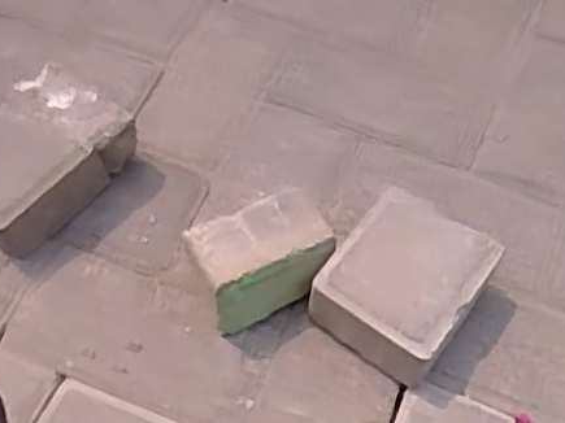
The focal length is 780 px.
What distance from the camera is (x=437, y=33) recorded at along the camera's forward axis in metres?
0.855

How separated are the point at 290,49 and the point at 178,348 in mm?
347

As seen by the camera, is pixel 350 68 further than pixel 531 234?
Yes

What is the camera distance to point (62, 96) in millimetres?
675

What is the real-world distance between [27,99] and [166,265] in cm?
18.7

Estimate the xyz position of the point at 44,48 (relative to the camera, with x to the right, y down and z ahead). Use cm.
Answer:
(-24.1, -16.6, 79.8)

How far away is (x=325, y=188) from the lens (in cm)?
71.9

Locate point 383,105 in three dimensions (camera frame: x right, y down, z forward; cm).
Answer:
(10.2, -10.6, 78.5)

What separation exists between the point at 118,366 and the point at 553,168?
44.0 centimetres

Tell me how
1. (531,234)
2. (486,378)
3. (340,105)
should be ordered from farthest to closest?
(340,105)
(531,234)
(486,378)

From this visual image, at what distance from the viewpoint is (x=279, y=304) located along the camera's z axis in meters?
0.629

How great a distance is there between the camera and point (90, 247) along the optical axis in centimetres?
68.1

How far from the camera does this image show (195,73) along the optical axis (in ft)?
2.609

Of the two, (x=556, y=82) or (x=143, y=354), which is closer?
(x=143, y=354)

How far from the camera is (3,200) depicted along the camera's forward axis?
24.56 inches

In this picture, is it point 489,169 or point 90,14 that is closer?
point 489,169

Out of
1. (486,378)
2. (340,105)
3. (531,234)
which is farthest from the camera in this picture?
(340,105)

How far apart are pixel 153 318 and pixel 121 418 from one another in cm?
9.0

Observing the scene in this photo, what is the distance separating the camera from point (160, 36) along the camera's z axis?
2.705 ft

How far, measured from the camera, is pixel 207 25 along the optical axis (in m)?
0.828

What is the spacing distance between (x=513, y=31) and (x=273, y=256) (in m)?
0.443

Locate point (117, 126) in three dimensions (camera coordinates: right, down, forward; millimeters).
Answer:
(-138, -71, 659)

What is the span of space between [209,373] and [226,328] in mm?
39
